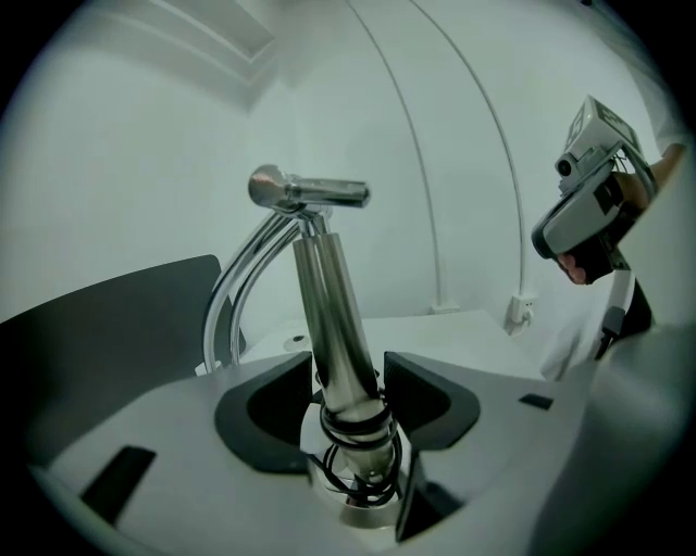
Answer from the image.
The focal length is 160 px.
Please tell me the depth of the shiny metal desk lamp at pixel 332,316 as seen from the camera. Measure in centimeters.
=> 7.6 cm.
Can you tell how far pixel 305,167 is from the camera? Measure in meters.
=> 0.497 m.
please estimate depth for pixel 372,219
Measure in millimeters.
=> 485 mm.
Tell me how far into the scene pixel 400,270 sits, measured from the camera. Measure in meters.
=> 0.498 m.
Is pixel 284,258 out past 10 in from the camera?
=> Yes.
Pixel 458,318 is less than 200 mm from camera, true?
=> No.
